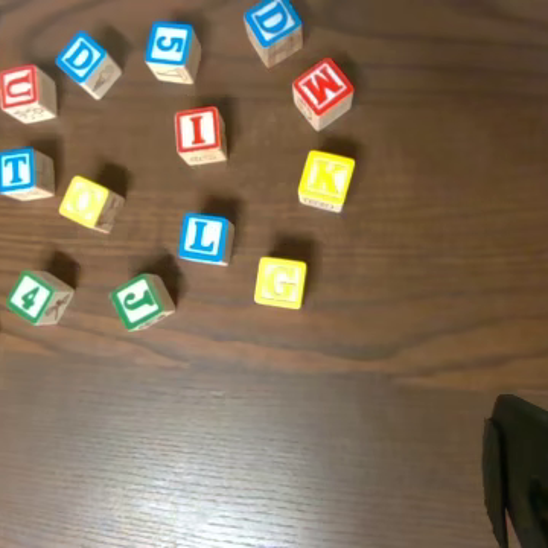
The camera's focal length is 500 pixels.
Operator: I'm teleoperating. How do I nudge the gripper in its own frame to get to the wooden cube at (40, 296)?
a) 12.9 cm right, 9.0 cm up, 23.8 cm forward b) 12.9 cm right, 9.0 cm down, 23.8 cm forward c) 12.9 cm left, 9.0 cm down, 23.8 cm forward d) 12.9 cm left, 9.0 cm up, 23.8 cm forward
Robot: c) 12.9 cm left, 9.0 cm down, 23.8 cm forward
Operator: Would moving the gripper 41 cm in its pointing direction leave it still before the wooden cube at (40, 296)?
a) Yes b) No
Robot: b) No
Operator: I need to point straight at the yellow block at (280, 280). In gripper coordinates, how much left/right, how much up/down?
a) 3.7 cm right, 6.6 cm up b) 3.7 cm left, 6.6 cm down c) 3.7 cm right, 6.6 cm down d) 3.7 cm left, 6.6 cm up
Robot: c) 3.7 cm right, 6.6 cm down
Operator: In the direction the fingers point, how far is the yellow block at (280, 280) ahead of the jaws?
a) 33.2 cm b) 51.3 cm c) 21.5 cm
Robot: c) 21.5 cm
